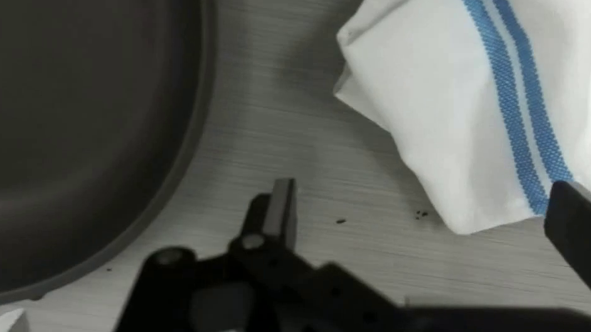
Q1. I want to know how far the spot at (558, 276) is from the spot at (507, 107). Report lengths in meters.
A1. Approximately 0.147m.

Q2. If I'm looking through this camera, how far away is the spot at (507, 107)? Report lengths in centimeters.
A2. 21.2cm.

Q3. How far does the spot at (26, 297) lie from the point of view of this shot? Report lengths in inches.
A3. 10.3in or so.

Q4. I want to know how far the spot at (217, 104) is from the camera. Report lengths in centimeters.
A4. Around 26.4cm.

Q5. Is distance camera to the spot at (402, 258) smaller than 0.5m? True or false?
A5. True.

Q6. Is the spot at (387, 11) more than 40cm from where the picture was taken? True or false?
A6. False.

